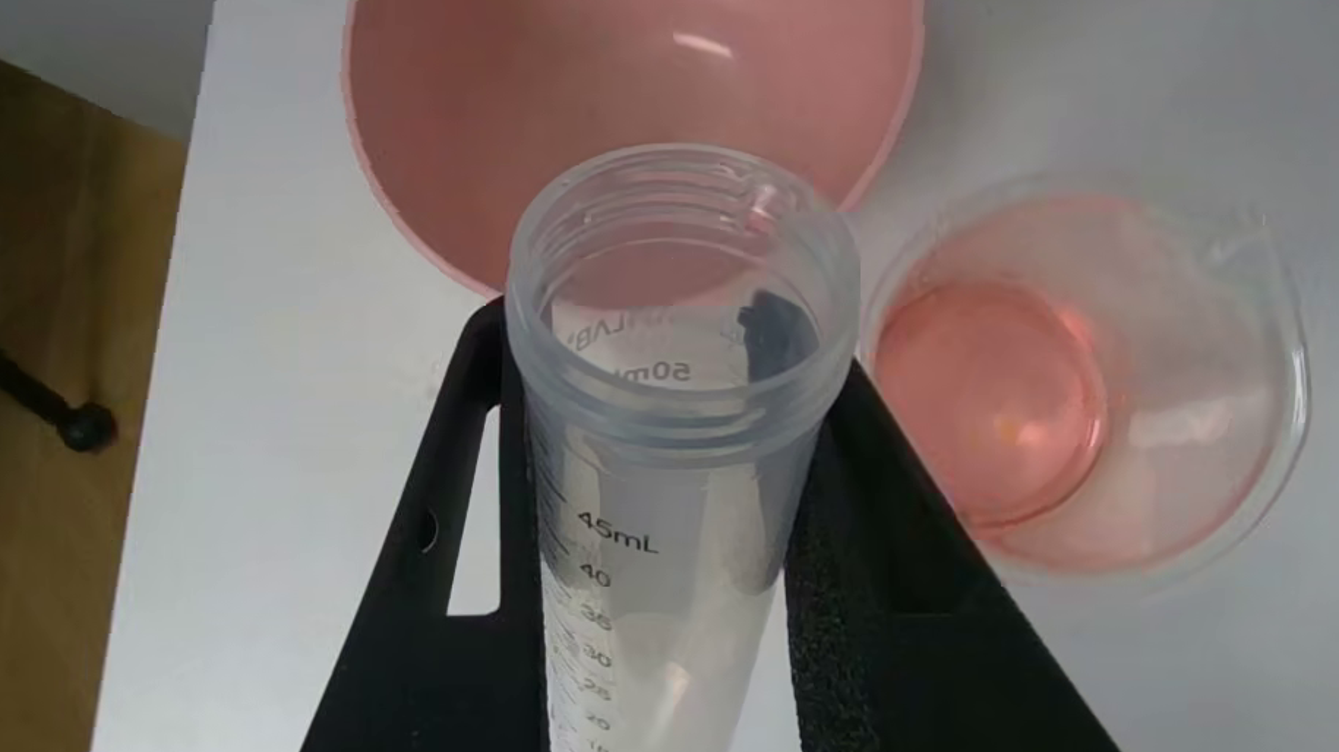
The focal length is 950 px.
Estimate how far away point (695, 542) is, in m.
0.101
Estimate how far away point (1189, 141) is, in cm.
27.7
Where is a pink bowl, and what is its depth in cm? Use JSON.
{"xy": [521, 27], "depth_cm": 30.4}
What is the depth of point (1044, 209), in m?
0.284
